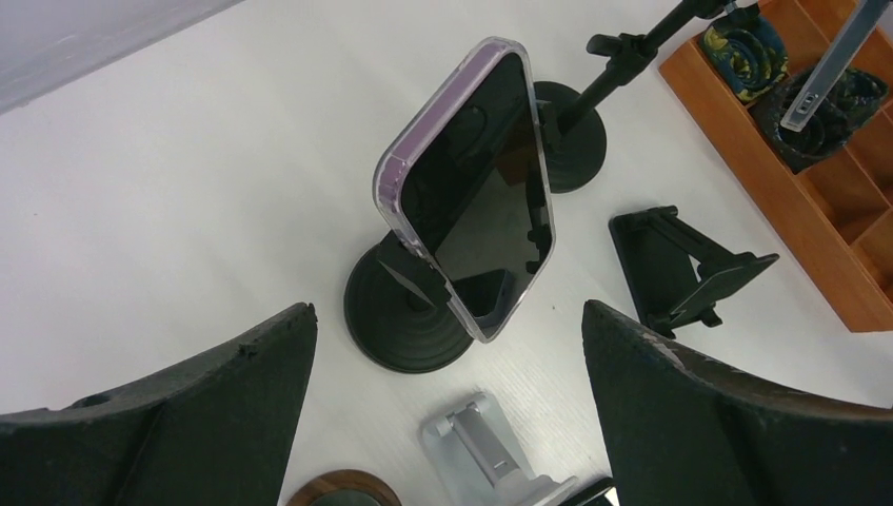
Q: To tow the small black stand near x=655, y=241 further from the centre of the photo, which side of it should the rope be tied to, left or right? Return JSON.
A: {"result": "right"}
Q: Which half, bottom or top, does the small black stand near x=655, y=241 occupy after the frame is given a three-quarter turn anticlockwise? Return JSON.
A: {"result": "bottom"}
